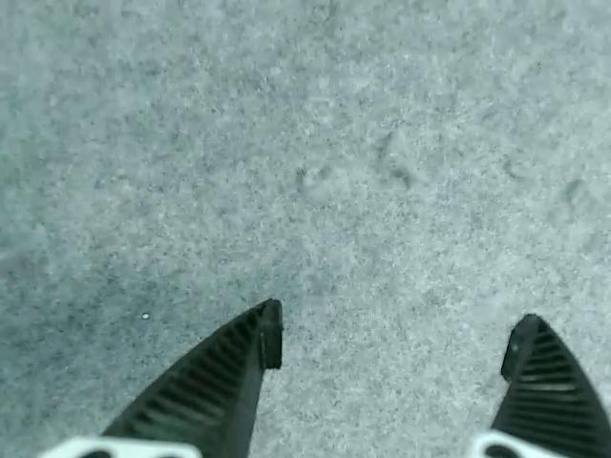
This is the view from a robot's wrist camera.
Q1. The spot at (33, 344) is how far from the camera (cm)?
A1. around 16.8 centimeters

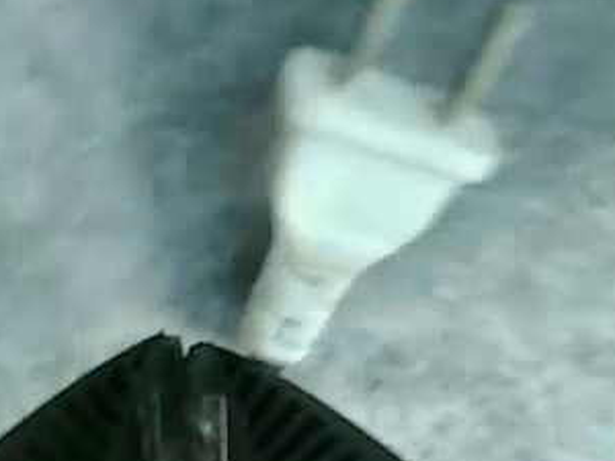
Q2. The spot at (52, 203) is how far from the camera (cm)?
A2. around 11.6 centimeters

